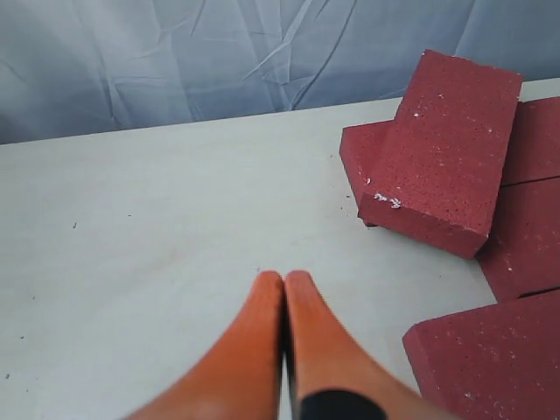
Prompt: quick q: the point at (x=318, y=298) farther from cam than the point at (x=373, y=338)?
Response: No

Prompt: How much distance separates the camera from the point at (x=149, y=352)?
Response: 431mm

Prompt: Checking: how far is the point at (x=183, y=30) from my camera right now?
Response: 556mm

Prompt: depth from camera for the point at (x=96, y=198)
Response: 536mm

